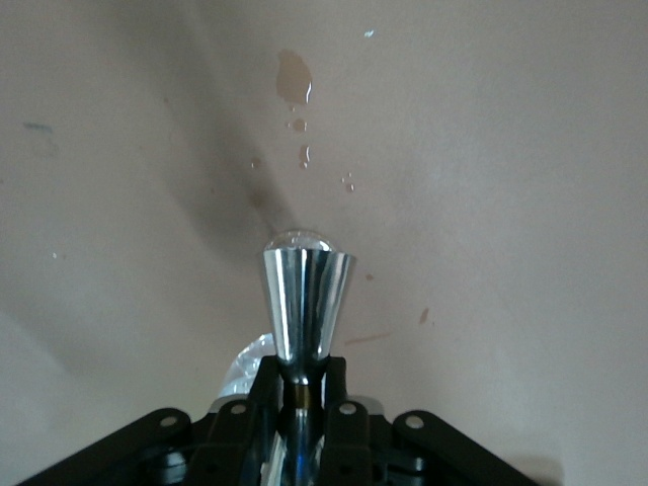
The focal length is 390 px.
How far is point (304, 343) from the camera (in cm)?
14.6
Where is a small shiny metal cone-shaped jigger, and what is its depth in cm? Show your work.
Position in the image: (307, 272)
Edge pixels: (267, 298), (336, 317)
Size in pixels = sqrt((336 - 267)**2 + (317 - 298)**2) = 72 px
True size ~ 2.7 cm
Depth = focal length * true size / size in pixels = 390 * 2.7 / 72 = 14.6 cm
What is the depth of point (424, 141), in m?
0.282
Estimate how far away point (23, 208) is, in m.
0.324
